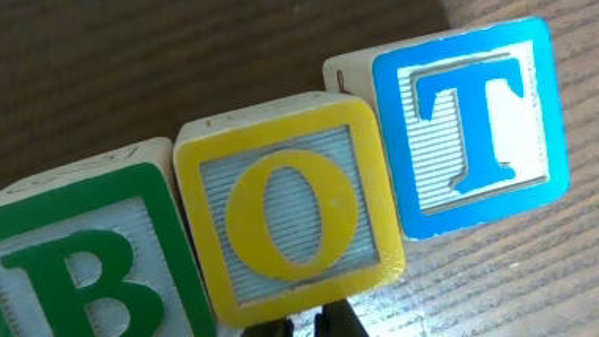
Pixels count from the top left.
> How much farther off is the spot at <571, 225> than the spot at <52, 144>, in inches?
1.0 in
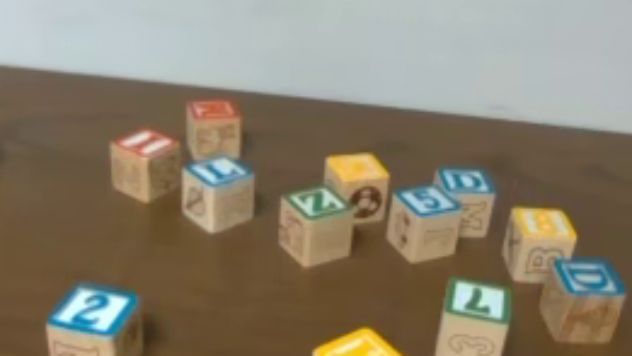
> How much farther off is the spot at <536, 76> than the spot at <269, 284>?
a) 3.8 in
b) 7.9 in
b
